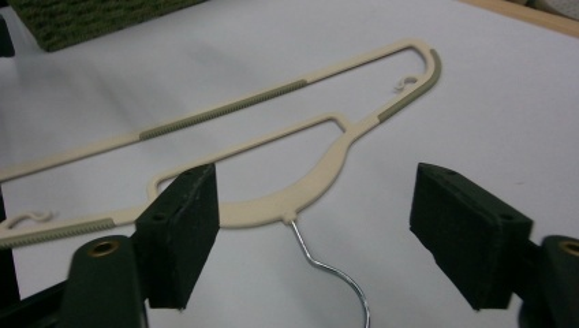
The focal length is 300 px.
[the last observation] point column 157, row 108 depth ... 0.260 m
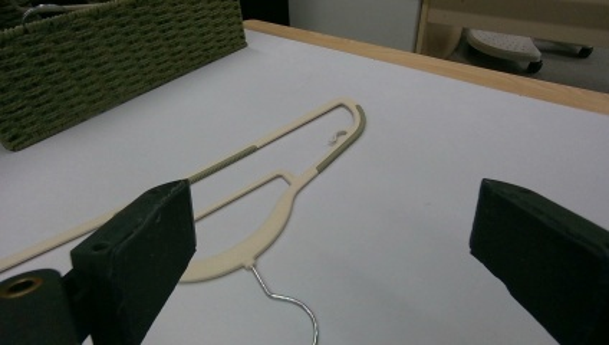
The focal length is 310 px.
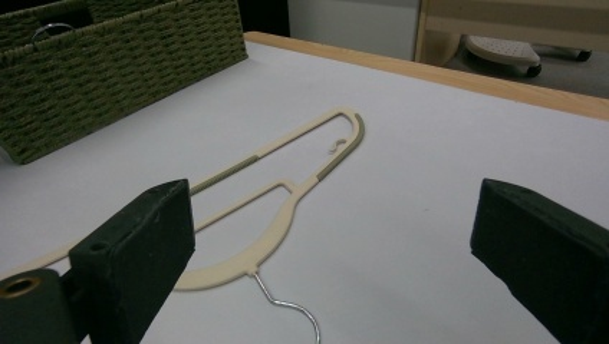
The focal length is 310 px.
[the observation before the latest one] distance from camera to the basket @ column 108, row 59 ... 0.401 m
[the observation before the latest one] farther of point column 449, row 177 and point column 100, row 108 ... Point column 100, row 108
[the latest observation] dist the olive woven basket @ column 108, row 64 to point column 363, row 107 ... 0.337 m
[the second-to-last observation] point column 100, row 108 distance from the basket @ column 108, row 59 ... 0.065 m
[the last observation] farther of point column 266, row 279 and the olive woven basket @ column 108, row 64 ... The olive woven basket @ column 108, row 64
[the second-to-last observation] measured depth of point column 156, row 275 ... 0.073 m
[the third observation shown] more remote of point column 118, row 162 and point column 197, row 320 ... Point column 118, row 162
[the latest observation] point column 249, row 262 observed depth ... 0.242 m
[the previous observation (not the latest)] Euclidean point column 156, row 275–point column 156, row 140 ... 0.328 m
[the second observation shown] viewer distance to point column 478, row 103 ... 0.360 m
